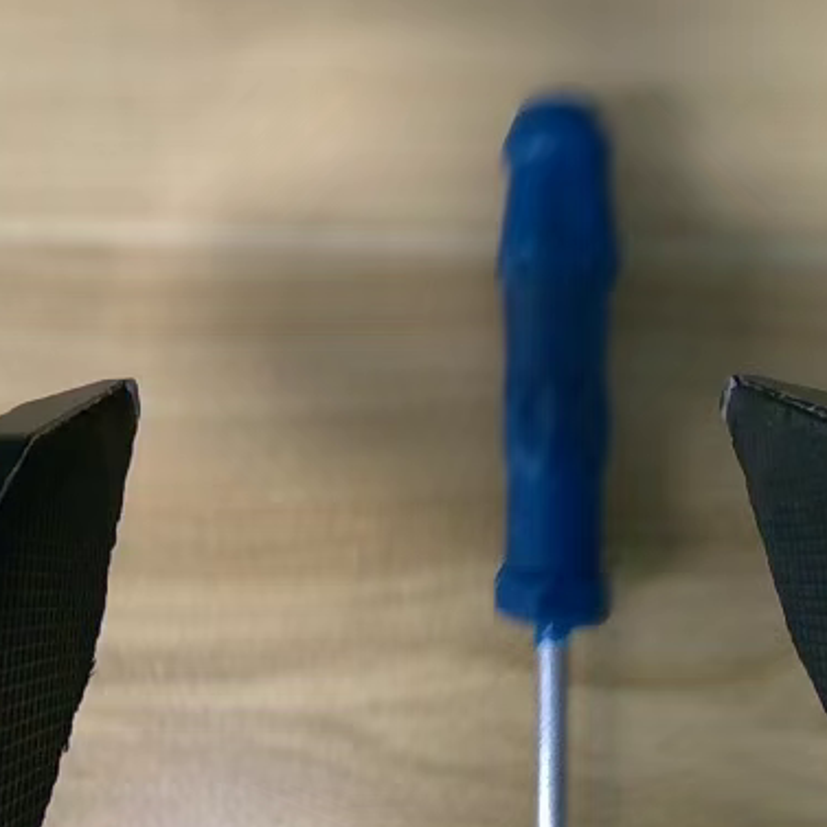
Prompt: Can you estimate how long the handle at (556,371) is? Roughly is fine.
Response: 9 centimeters

